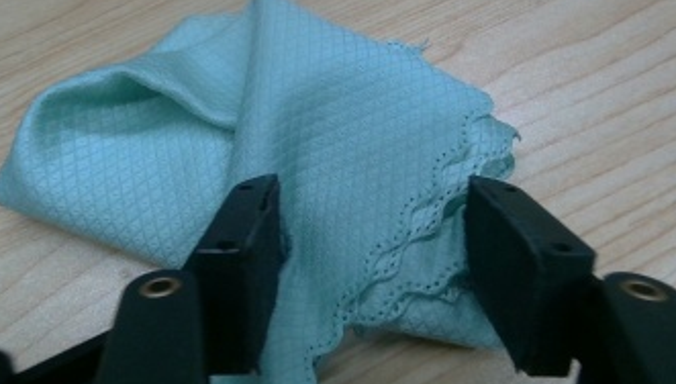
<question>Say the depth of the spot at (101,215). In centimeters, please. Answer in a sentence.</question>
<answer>Relative to the camera, the spot at (101,215) sits at a depth of 10.6 cm.</answer>
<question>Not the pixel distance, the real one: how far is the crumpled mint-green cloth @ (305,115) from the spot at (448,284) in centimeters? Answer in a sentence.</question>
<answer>Taking depth into account, the crumpled mint-green cloth @ (305,115) and the spot at (448,284) are 4.8 cm apart.</answer>
